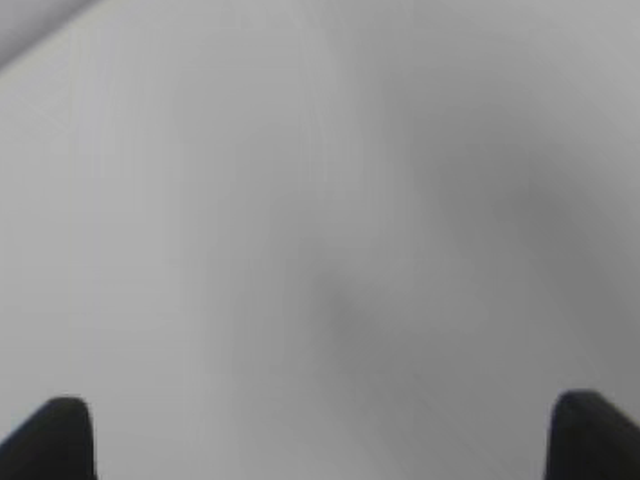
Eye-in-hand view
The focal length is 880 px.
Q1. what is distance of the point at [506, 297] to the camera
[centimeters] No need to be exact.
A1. Depth: 25 centimeters.

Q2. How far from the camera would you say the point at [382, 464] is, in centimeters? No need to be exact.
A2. 25 centimeters from the camera.

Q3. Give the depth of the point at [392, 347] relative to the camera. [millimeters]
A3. Maybe 261 millimeters.

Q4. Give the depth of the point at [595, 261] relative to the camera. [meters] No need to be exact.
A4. Depth: 0.24 meters.

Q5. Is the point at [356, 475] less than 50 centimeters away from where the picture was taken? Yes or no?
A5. Yes

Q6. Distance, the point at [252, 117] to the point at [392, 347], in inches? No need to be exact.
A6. About 4 inches apart.

